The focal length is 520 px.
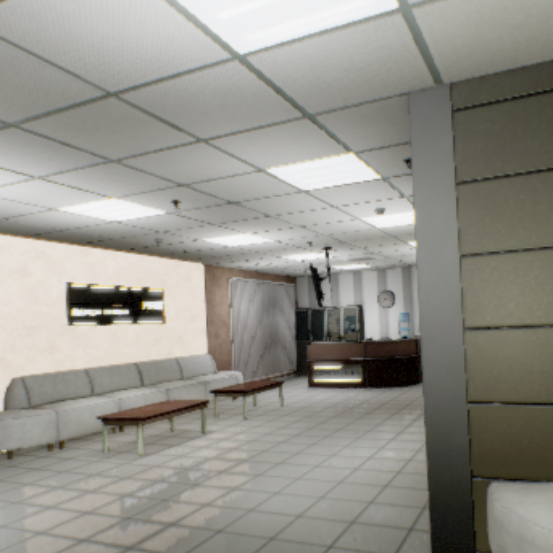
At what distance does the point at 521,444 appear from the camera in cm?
317

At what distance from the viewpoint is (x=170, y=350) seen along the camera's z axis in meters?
11.5

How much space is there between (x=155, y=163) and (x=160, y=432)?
5.15 metres

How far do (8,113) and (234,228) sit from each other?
4.68 metres

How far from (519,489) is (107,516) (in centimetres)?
367

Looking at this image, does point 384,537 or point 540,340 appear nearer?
point 540,340

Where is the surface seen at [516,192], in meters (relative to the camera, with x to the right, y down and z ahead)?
(1.58, -0.54, 3.31)

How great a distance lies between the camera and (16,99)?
371 cm

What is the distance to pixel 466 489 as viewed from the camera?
329cm

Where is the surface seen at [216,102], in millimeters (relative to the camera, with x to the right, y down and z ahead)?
(-403, -1213, 3799)

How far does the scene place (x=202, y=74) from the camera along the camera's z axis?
3399 mm

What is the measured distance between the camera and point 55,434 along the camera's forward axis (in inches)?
305

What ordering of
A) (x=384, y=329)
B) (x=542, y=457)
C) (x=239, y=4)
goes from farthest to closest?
(x=384, y=329) > (x=542, y=457) > (x=239, y=4)

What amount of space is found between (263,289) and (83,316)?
643cm

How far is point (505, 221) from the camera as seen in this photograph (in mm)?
3331

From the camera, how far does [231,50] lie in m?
3.14

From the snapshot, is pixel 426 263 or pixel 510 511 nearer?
pixel 510 511

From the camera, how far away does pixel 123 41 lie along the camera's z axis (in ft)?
9.88

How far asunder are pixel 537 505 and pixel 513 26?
8.75 ft

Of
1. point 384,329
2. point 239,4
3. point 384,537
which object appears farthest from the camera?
point 384,329

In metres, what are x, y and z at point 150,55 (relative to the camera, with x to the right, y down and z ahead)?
(-0.71, -1.26, 3.16)

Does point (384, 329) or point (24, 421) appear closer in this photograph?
point (24, 421)

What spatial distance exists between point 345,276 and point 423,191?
13067 mm
